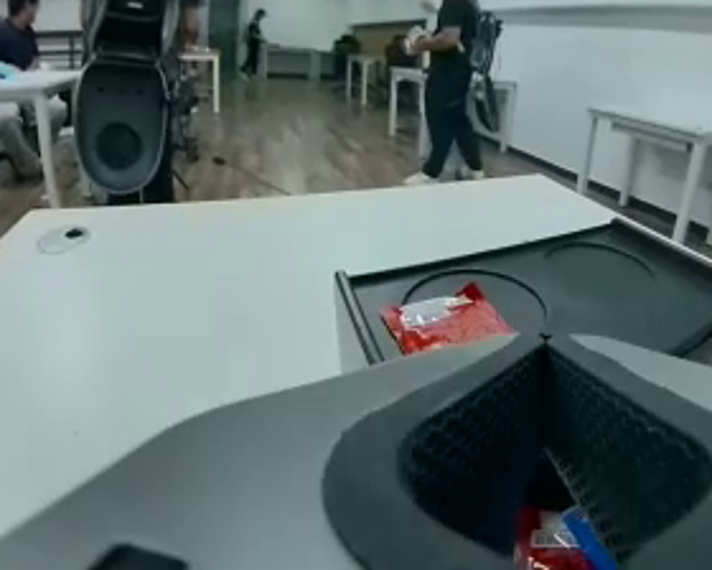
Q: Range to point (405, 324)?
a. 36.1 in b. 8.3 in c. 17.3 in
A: b
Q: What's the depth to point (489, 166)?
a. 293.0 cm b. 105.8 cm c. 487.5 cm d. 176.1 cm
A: a
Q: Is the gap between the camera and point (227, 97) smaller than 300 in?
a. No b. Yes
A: b
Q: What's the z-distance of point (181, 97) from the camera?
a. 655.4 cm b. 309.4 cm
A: b
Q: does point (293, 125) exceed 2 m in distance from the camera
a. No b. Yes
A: b
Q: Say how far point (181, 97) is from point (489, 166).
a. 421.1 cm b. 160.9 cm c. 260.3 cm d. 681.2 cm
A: c
